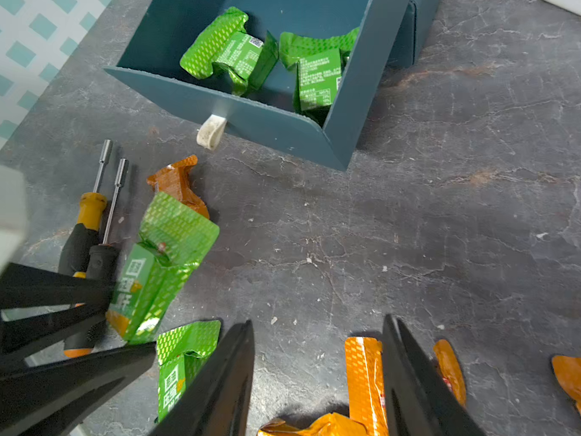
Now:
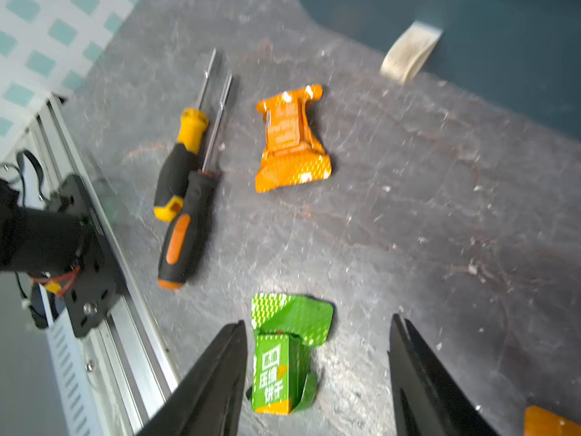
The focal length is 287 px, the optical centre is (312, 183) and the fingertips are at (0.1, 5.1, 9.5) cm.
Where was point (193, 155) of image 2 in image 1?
[94, 232]
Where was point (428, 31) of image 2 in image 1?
[219, 117]
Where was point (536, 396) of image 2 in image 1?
[353, 331]
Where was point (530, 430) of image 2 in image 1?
[348, 354]
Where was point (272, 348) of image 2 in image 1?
[172, 370]
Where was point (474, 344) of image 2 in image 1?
[316, 311]
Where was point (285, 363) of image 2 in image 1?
[182, 378]
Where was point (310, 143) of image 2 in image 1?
[191, 200]
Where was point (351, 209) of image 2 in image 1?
[227, 242]
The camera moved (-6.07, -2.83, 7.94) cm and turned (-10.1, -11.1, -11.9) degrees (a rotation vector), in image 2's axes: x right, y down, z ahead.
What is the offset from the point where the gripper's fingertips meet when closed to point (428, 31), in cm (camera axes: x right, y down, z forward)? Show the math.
In image 1: (219, 117)
Lens distortion: small
Without the rotation = (219, 117) rotated by (10.1, 11.1, 11.9) degrees = (294, 52)
Parallax in x = 294 − 428 = -134 px
Pixels from centre = 294 − 312 = -18 px
Depth = (focal length × move right − pixels from centre × move ahead) / parallax = (287 × (-6.07) − (-18) × 7.94) / (-134) = (-1742.09 − (-142.92)) / (-134) = -1599.17 / (-134) = 11.9 cm
Right of the camera ≈ 4.8 cm
Down from the camera ≈ -5.9 cm
From the fingertips = (right, down, depth) − fingertips = (4.8, -5.9, 11.9) − (0.1, 5.1, 9.5) = (4.7, -11.0, 2.4) cm
Between the fingers? no
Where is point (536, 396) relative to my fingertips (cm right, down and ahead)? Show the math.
In image 1: (353, 331)
Lens distortion: small
Without the rotation = (353, 331) rotated by (10.1, 11.1, 11.9) degrees = (381, 286)
Parallax in x = 381 − 536 = -155 px
Pixels from centre = 381 − 312 = 69 px
Depth = (focal length × move right − pixels from centre × move ahead) / parallax = (287 × (-6.07) − 69 × 7.94) / (-155) = (-1742.09 − 547.86) / (-155) = -2289.95 / (-155) = 14.8 cm
Right of the camera ≈ 11.6 cm
Down from the camera ≈ 10.3 cm
From the fingertips = (right, down, depth) − fingertips = (11.6, 10.3, 14.8) − (0.1, 5.1, 9.5) = (11.5, 5.2, 5.3) cm
Between the fingers? no
